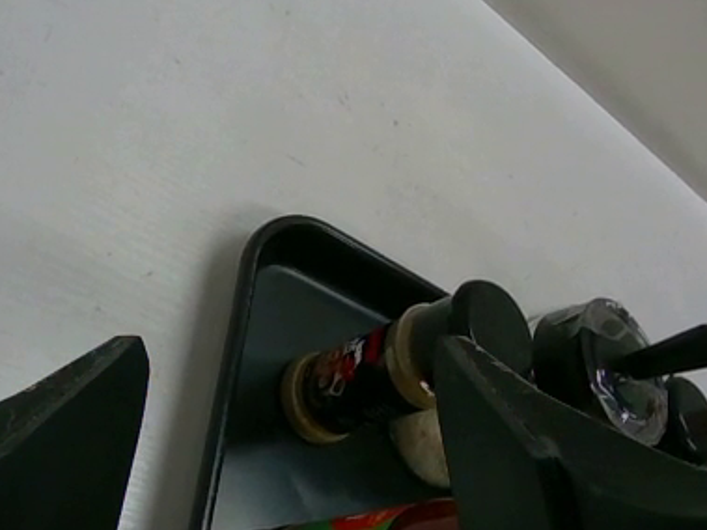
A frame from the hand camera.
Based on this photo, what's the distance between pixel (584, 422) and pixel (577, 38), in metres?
0.643 metres
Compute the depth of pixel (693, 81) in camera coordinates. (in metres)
0.703 metres
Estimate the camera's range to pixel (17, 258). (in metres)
0.257 metres
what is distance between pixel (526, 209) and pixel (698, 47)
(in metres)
0.285 metres
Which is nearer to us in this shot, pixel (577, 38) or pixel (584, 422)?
Pixel (584, 422)
